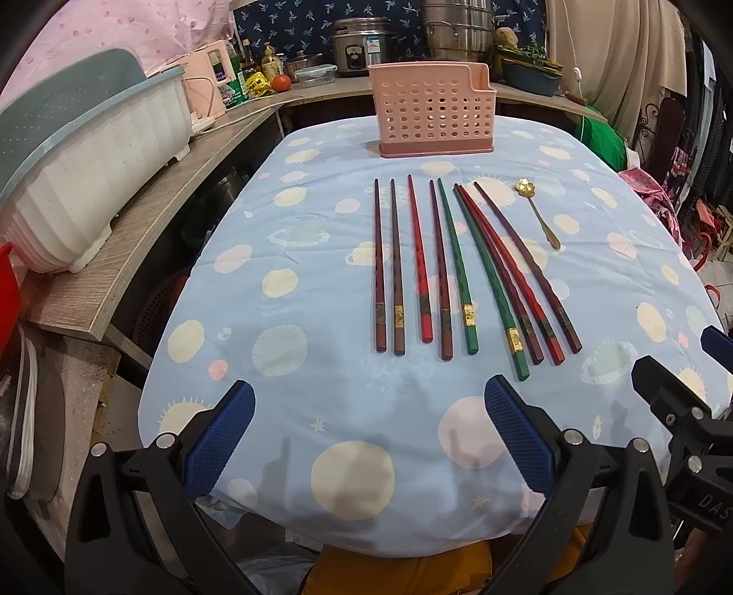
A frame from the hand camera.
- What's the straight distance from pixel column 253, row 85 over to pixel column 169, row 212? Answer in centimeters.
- 92.5 centimetres
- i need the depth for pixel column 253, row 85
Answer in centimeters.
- 80.9 centimetres
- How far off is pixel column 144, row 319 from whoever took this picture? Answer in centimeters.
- 50.4 centimetres
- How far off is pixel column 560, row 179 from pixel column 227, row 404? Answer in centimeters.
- 45.6 centimetres
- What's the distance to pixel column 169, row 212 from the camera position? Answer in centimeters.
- 27.5 centimetres
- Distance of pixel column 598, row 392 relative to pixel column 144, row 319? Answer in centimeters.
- 77.7 centimetres
